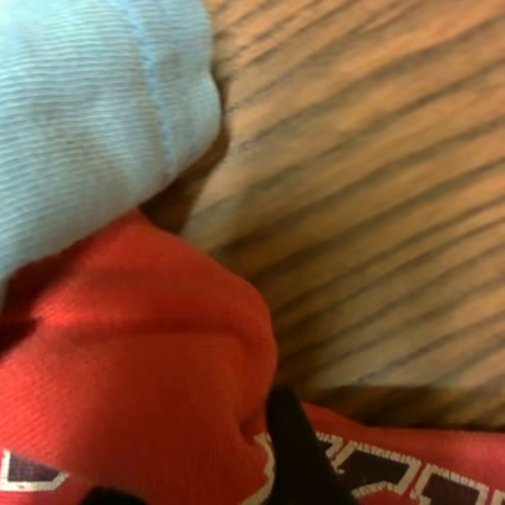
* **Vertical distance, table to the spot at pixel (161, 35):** 0.016 meters
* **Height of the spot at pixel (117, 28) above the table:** 0.021 meters
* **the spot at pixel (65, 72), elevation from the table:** 0.027 meters
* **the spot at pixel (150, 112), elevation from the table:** 0.018 meters
